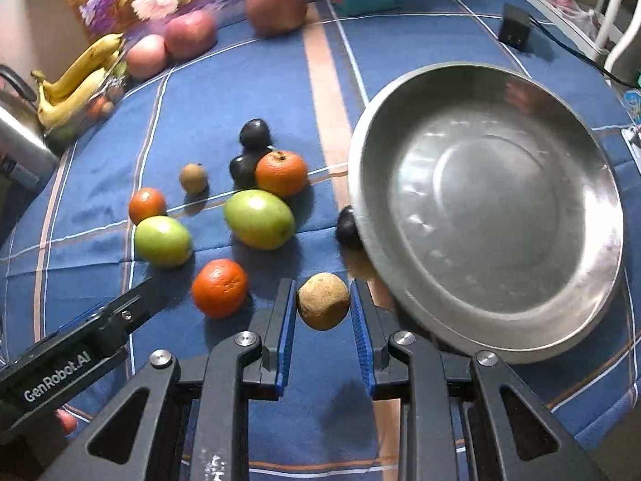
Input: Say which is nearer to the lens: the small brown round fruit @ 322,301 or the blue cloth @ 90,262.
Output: The small brown round fruit
